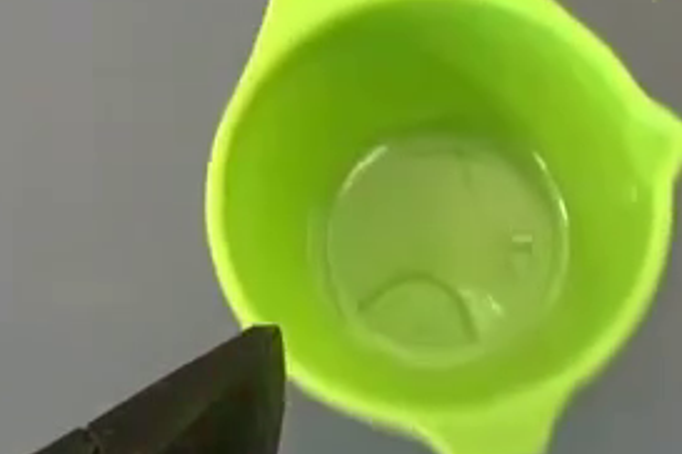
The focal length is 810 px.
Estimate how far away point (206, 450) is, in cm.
7.7
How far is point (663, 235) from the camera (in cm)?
13.5
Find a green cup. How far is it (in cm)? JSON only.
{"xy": [443, 173], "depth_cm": 18.0}
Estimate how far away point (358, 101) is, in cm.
16.6
